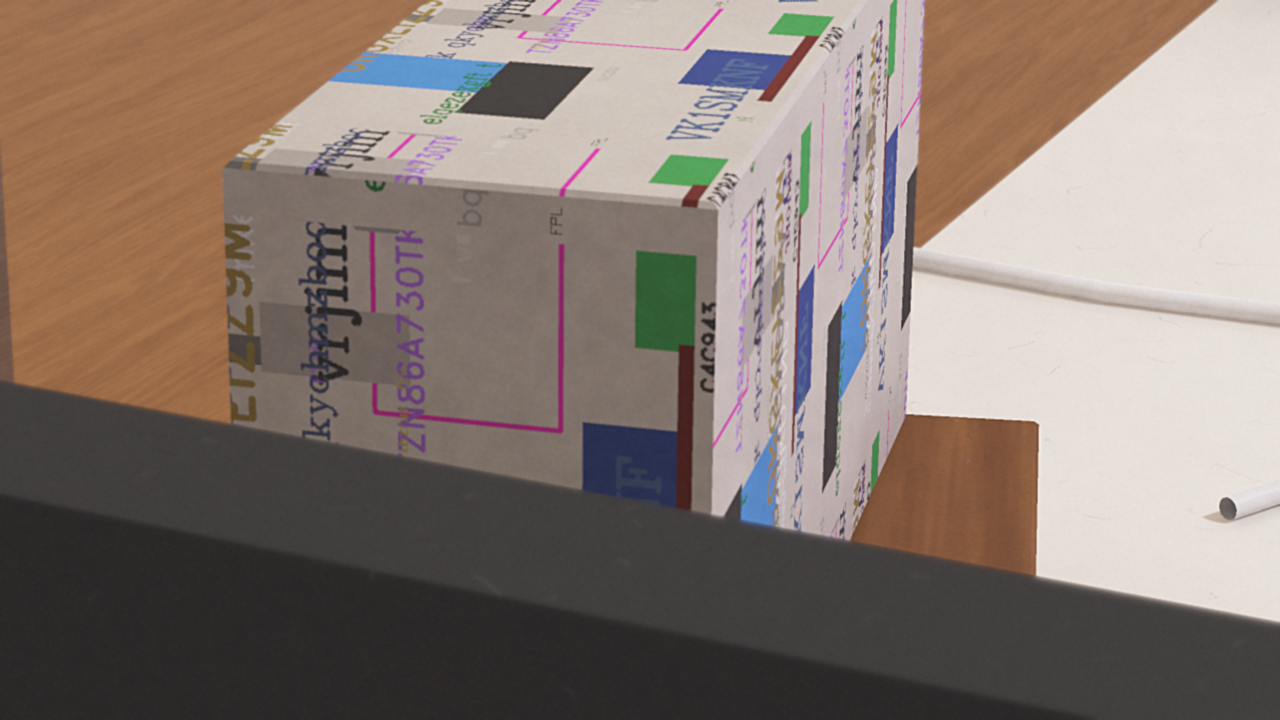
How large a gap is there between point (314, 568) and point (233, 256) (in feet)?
0.64

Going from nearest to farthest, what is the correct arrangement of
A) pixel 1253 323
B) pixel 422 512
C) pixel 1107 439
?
pixel 422 512, pixel 1107 439, pixel 1253 323

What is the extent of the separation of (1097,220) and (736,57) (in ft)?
1.48

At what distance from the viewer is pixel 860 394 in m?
0.54

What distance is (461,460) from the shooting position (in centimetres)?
42.8

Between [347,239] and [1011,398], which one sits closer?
[347,239]

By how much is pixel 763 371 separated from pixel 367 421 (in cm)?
5.7

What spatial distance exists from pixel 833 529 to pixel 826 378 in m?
0.03

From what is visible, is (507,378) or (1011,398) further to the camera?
(1011,398)

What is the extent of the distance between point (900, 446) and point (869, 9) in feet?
0.34

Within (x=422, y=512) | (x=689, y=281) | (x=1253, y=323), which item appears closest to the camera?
(x=422, y=512)

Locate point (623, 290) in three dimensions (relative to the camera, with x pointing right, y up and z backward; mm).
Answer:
(-2, 9, -414)

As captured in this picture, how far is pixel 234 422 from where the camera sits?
434mm

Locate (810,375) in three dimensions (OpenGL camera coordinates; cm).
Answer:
(2.6, -0.2, -48.9)

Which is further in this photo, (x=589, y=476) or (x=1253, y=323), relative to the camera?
(x=1253, y=323)

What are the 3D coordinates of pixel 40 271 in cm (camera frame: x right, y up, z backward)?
(-53.3, 7.9, -290.0)

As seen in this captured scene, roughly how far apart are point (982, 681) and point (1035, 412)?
1.825ft

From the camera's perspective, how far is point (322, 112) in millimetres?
443

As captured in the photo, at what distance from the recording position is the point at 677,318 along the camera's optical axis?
414mm

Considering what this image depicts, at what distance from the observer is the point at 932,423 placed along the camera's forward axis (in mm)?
596

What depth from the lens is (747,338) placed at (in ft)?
1.43

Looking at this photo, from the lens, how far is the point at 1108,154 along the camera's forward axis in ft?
3.18

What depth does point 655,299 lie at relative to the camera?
16.29 inches
